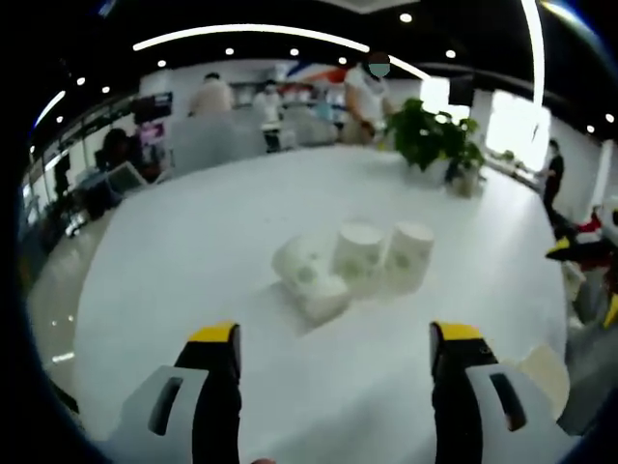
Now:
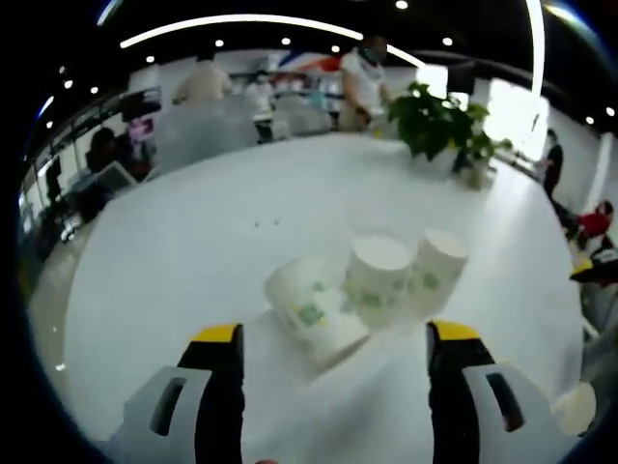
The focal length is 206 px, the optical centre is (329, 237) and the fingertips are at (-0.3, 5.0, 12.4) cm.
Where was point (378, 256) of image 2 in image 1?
[371, 248]
